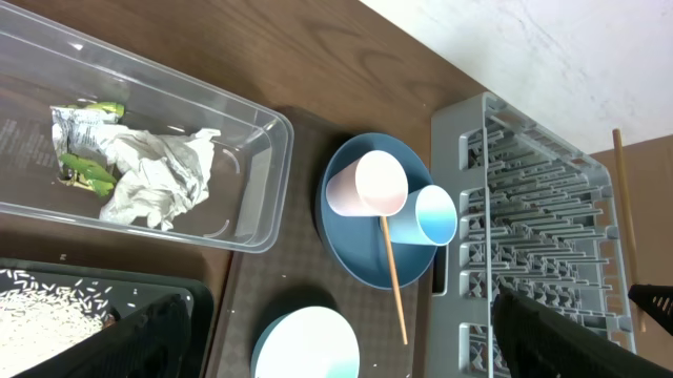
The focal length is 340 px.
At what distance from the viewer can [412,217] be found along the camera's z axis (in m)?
0.412

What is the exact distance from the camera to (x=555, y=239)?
62.8cm

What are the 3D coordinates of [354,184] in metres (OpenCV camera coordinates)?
(0.017, -0.006, 0.370)

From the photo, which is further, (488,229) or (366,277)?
(488,229)

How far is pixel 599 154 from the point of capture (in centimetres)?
89.8

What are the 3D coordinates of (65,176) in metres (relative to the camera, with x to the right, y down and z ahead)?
(-0.229, -0.011, 0.283)

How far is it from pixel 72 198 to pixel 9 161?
2.06 inches

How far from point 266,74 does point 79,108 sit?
0.209m

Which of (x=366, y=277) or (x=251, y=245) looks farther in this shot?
(x=366, y=277)

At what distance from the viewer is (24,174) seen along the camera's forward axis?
28.4cm

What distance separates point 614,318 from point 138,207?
0.889m

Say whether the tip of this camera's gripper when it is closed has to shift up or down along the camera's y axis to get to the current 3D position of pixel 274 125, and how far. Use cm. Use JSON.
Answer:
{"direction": "up", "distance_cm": 9.6}

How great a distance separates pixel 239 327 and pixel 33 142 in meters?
0.253

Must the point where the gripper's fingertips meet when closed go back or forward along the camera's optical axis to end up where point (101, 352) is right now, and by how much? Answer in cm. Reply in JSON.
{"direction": "back", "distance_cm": 3.2}

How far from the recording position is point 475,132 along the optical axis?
20.74 inches

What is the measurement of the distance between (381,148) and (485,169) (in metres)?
0.158

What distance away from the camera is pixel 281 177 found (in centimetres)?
31.4

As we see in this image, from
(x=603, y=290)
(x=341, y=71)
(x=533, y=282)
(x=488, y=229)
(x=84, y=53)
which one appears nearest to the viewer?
(x=84, y=53)

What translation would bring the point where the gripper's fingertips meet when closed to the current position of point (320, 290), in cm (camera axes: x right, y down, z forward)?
(-2.2, 8.9, 32.3)

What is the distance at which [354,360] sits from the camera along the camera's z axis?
1.238 ft

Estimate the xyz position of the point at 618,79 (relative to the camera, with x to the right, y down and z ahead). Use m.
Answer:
(0.539, -0.214, 0.651)

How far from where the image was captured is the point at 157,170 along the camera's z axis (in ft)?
0.920

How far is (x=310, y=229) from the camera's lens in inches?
16.79

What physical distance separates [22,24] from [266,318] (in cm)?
32.4

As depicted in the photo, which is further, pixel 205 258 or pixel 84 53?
pixel 205 258

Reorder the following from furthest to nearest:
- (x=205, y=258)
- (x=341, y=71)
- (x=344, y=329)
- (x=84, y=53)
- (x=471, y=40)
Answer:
1. (x=471, y=40)
2. (x=341, y=71)
3. (x=344, y=329)
4. (x=205, y=258)
5. (x=84, y=53)

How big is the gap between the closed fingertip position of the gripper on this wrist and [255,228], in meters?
0.246
